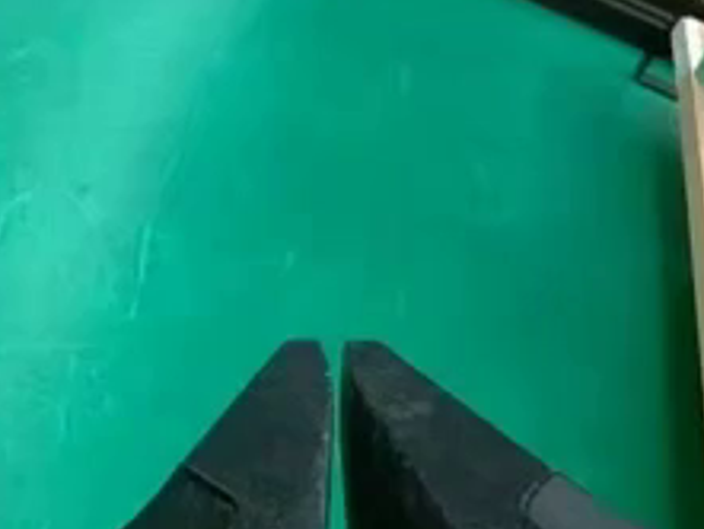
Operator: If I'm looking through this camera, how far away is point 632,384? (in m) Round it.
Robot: 0.43
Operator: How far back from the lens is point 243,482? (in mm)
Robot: 73
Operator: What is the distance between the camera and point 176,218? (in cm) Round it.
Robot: 39
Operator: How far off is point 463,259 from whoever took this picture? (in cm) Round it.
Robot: 44
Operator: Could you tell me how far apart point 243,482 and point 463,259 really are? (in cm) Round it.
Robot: 37
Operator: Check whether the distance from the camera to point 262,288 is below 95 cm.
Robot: yes
